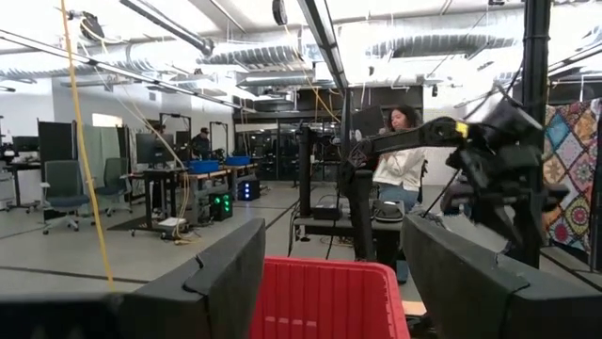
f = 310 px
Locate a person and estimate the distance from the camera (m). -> (400, 161), 2.22m
